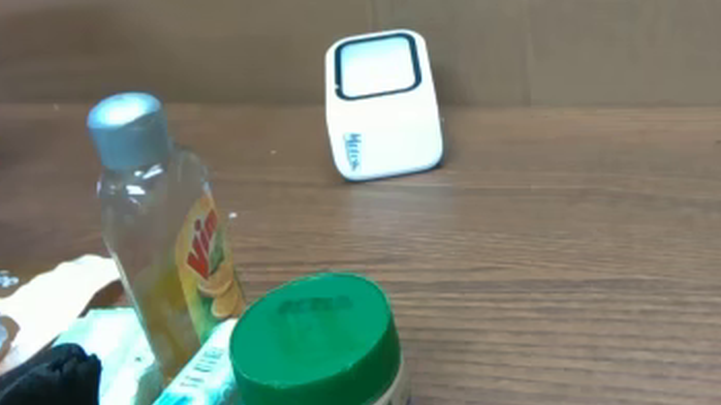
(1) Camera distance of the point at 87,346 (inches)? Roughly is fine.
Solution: 16 in
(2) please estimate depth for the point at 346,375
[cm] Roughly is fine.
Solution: 26 cm
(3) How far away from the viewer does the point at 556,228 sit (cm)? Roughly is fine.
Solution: 45 cm
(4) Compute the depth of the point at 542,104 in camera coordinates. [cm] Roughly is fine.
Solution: 63 cm
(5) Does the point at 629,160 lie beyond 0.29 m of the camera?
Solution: yes
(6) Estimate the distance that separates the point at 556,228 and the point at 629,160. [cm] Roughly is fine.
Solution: 11 cm
